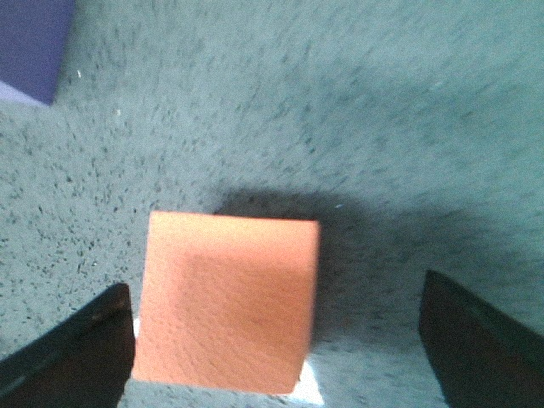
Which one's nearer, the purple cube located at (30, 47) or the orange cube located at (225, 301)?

The orange cube.

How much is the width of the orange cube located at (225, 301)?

59 millimetres.

